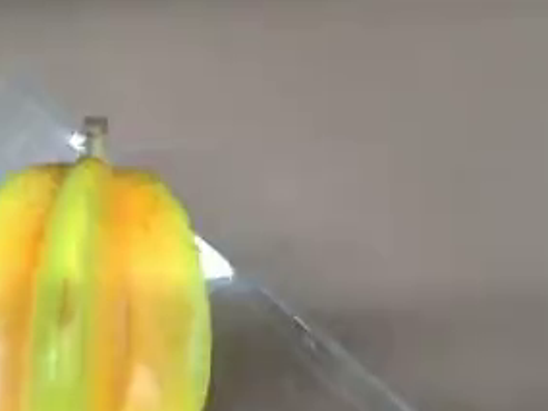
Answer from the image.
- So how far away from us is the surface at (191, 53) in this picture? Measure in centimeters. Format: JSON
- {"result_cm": 38.6}
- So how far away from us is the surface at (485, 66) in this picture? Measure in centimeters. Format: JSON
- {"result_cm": 39.9}
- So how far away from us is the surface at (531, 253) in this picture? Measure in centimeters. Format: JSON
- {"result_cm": 39.1}
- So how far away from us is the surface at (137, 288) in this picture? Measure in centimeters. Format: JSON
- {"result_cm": 17.7}
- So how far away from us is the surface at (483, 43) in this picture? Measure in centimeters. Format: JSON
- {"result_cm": 40.0}
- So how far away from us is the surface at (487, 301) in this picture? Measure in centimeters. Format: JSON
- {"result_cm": 38.7}
